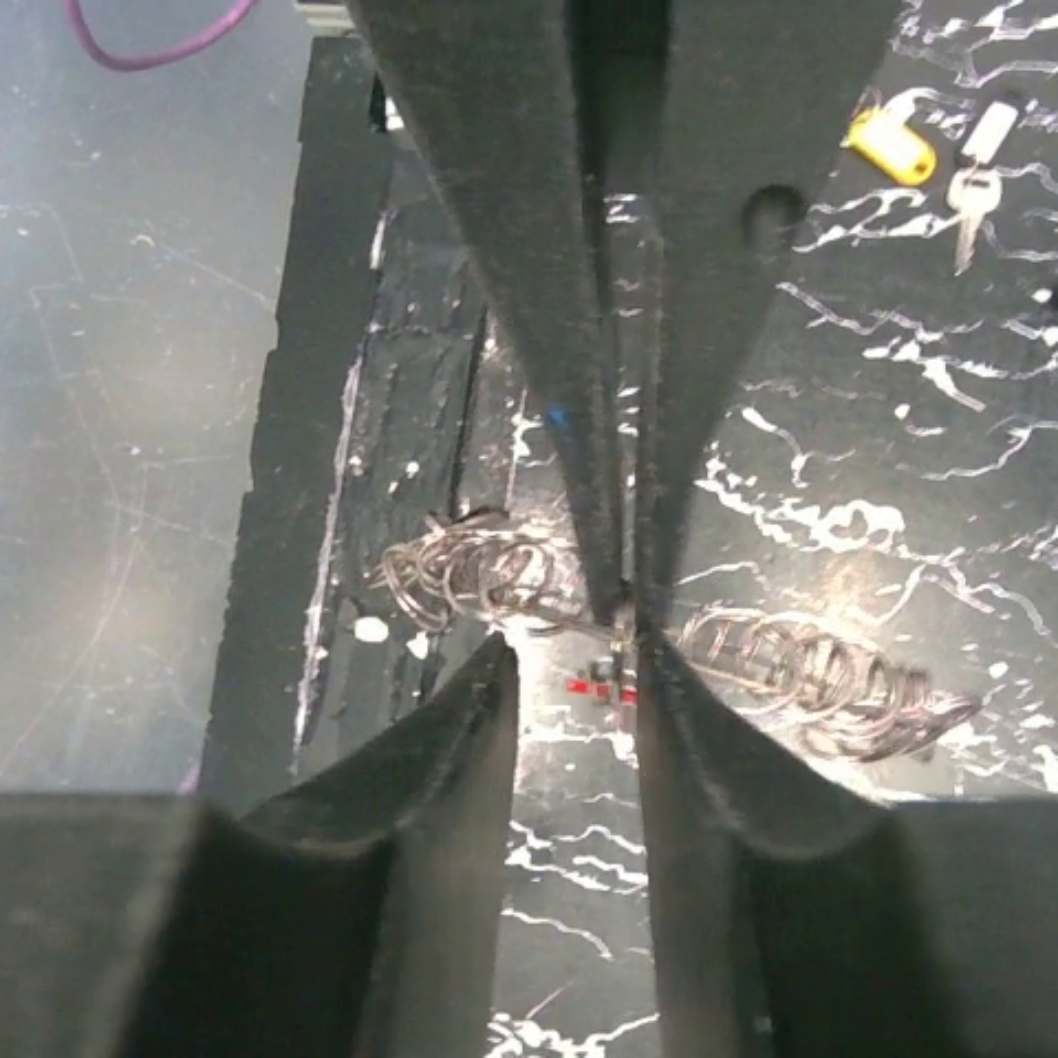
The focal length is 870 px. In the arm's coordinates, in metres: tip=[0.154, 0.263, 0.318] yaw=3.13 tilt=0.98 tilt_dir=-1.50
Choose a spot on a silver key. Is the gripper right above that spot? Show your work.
Silver key: at (973, 192)
Where the gripper would land: (654, 642)
Error right in the image ≈ 0.167 m
Error up in the image ≈ 0.229 m
Image right, in the arm's axes = (cos(yaw), sin(yaw)) = (cos(3.13), sin(3.13)) = (-1.000, 0.012)
Image up, in the arm's axes = (-sin(yaw), cos(yaw)) = (-0.012, -1.000)
Move = error right * image right + error up * image up = 0.167 * (-1.000, 0.012) + 0.229 * (-0.012, -1.000) = (-0.170, -0.227) m
Target = tip + move = (0.154, 0.263) + (-0.170, -0.227) = (-0.016, 0.036) m
Distance to move = sqrt((-0.170)^2 + (-0.227)^2) = 0.284 m
Lined up (within 0.02 m)? 0.284 >= 0.02, so no
